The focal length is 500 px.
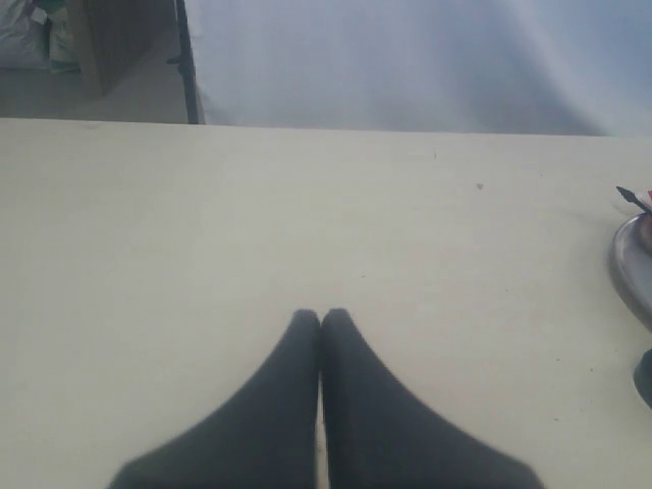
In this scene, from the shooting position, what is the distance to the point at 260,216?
1.611ft

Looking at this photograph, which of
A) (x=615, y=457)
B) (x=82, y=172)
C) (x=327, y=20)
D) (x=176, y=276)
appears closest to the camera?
(x=615, y=457)

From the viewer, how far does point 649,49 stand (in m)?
0.74

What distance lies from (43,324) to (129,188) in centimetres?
19.4

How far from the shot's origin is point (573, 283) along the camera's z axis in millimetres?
424

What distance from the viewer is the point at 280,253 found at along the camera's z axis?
44.3 centimetres

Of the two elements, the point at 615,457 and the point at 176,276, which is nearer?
the point at 615,457

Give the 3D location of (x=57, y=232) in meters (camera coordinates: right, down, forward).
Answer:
(-0.242, 0.010, 0.459)

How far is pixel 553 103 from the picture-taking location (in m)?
0.80

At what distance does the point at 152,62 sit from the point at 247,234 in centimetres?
211.9

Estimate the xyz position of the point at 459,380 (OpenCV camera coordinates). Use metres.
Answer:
(0.090, 0.106, 0.336)

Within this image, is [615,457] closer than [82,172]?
Yes

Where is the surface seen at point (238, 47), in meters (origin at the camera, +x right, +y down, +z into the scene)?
(-0.129, -0.264, 0.761)

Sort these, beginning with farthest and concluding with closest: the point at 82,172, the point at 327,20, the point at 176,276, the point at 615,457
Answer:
1. the point at 327,20
2. the point at 82,172
3. the point at 176,276
4. the point at 615,457

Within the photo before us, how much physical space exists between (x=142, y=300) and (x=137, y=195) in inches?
6.42

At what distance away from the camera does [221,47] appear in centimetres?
75.8

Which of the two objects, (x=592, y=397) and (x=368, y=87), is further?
(x=368, y=87)

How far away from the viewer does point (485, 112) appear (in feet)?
2.72

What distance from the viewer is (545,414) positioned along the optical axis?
317 millimetres

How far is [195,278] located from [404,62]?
52.6cm

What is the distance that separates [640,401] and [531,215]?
0.737 ft

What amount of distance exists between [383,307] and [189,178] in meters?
0.27

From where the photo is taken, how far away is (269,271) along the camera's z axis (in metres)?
0.42
